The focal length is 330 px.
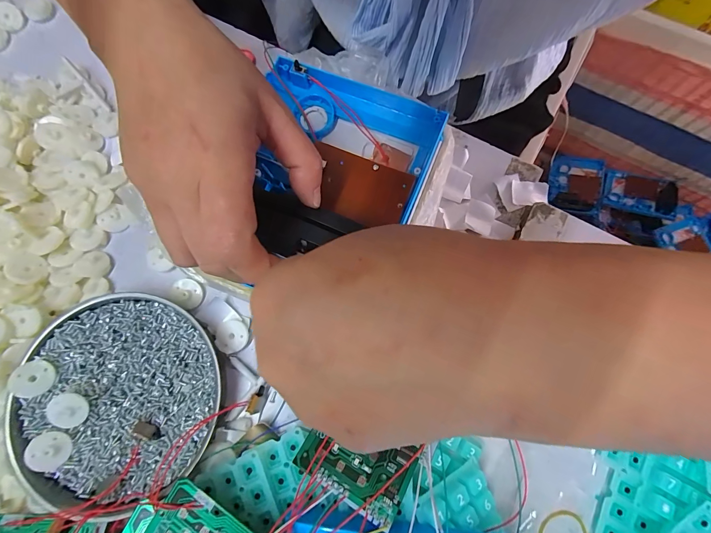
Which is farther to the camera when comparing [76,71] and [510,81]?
[510,81]

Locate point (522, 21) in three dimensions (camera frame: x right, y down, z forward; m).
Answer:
(0.099, -0.145, 0.196)

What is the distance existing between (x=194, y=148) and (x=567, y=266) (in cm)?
14.4

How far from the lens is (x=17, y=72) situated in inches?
11.60

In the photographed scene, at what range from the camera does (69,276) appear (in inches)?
9.75

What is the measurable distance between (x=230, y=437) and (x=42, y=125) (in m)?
0.29

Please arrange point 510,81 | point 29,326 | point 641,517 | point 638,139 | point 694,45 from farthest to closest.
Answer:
point 638,139 > point 694,45 > point 510,81 > point 29,326 > point 641,517

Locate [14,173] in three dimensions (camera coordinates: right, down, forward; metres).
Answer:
(-0.259, -0.070, 0.252)

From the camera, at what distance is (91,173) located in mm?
265

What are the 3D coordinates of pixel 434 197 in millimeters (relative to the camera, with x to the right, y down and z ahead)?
(55, -48, 230)

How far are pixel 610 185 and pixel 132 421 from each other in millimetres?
1125

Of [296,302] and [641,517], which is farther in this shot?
[641,517]

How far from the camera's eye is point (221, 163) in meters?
0.14

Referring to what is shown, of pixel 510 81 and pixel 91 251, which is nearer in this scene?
pixel 91 251

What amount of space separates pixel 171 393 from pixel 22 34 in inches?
14.07

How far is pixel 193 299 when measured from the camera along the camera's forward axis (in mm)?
248

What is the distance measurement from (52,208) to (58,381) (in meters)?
0.13

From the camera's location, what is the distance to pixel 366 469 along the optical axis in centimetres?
19.6

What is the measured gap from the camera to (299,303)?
10.5 centimetres

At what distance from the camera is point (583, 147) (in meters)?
0.93

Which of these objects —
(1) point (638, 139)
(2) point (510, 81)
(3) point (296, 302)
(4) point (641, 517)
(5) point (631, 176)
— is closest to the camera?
(3) point (296, 302)

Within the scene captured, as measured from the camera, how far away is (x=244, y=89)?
0.507 feet
